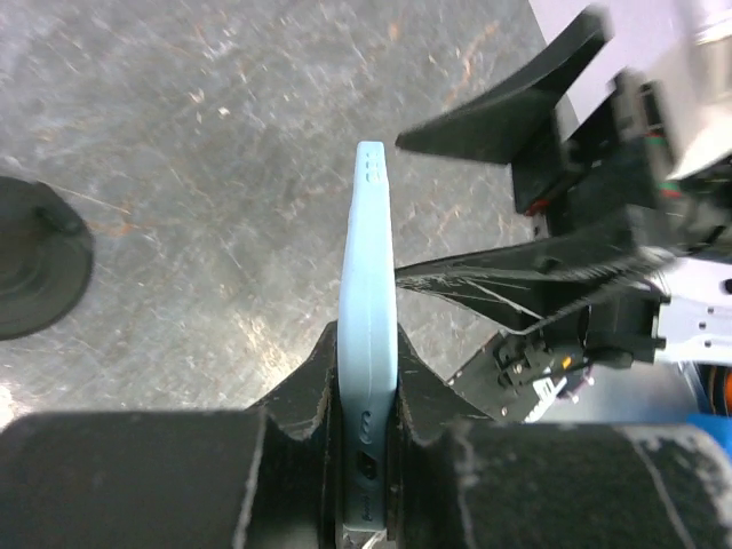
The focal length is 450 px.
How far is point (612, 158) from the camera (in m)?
0.209
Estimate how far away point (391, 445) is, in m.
0.092
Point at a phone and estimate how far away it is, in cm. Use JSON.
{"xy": [368, 263], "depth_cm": 10.9}
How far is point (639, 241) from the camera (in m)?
0.164
